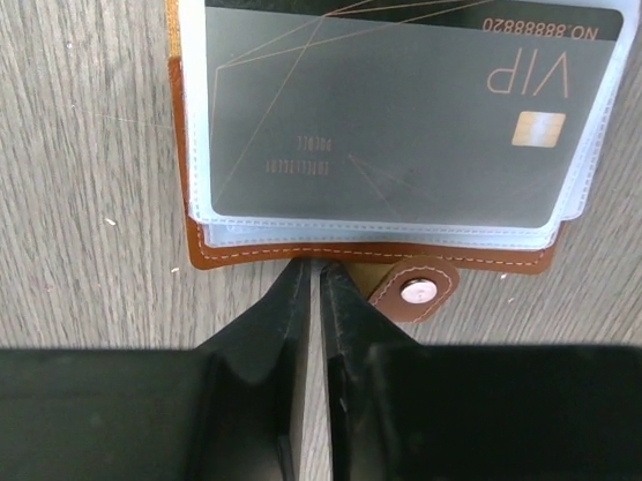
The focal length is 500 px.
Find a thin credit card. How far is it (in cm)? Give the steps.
Position in the image: (402, 99)
Endpoints: (209, 94), (585, 124)
Size in the image = sqrt((585 - 209)**2 + (124 - 94)**2) = 377 px
Actual size ~ 8.5 cm
Depth = focal length * actual size / size in the image = 500 * 8.5 / 377 = 11.3 cm
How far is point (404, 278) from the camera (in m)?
0.136
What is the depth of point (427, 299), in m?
0.140
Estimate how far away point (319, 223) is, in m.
0.124
